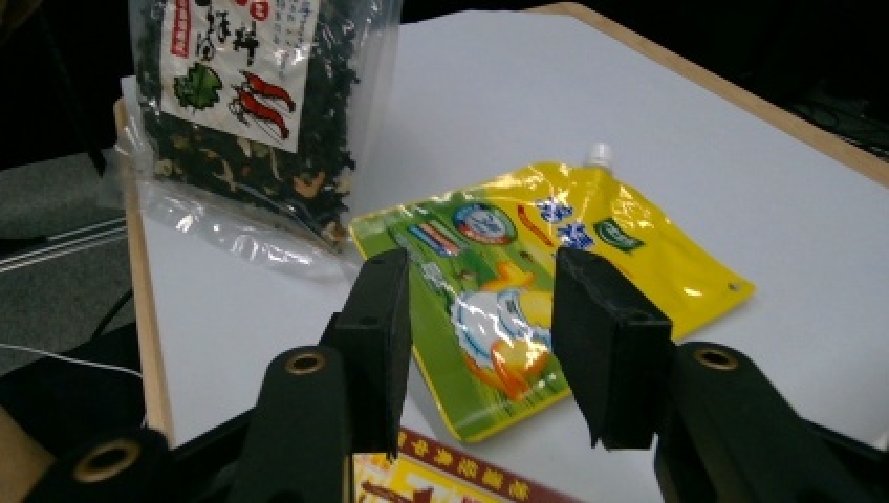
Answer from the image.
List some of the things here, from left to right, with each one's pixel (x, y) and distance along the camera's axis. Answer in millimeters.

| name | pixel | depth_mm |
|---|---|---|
| clear plastic food bag | [263, 112] | 273 |
| red yellow package | [428, 470] | 184 |
| yellow green spout pouch | [481, 256] | 264 |

